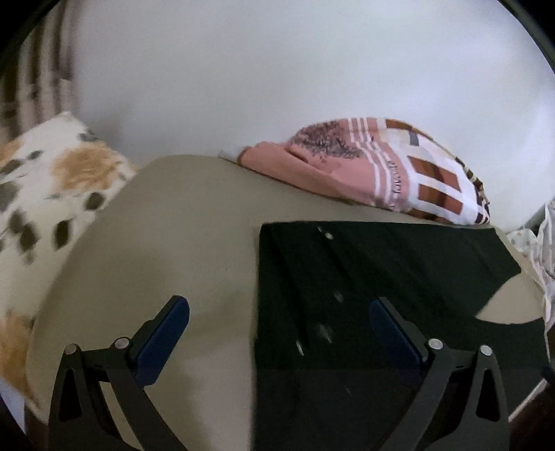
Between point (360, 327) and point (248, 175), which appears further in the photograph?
point (248, 175)

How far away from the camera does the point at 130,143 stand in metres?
0.522

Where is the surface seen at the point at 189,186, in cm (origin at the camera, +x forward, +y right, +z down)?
(37.0, -16.5, -9.2)

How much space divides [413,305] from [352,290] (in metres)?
0.093

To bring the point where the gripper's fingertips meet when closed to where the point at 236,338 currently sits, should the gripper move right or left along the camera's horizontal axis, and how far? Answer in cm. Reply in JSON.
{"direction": "left", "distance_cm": 4.3}

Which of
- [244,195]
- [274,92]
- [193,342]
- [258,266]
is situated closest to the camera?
[193,342]

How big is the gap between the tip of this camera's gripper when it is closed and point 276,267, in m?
0.126

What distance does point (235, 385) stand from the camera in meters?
0.164

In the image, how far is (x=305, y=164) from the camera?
36.8cm

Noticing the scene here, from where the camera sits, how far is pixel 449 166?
38.2 cm

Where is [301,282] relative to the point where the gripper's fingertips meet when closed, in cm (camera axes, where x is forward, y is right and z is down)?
(10.6, 2.7, 1.9)

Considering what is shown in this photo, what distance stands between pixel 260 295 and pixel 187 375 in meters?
0.122

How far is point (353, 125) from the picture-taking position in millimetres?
451

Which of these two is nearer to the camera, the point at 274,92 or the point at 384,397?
the point at 384,397

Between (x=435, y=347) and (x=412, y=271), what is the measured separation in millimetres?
250

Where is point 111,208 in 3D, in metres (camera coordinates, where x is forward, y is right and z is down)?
(0.300, -0.303, -0.049)

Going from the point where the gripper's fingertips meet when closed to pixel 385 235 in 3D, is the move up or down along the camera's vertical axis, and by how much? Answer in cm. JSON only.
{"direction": "up", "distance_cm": 3.4}

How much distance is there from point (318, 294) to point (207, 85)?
525mm

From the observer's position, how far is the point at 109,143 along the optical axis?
512mm

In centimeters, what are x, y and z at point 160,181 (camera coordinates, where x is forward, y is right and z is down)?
(37.1, -23.4, -10.7)

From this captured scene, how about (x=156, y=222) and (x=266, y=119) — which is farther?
(x=266, y=119)

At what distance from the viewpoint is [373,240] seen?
0.996ft

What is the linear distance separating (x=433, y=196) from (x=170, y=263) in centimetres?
47.3

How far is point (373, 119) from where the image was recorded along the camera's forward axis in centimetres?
43.5

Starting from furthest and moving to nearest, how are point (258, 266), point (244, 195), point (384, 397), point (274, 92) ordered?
point (274, 92) > point (244, 195) > point (258, 266) > point (384, 397)

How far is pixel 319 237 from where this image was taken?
0.958ft

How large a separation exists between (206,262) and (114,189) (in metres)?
0.274
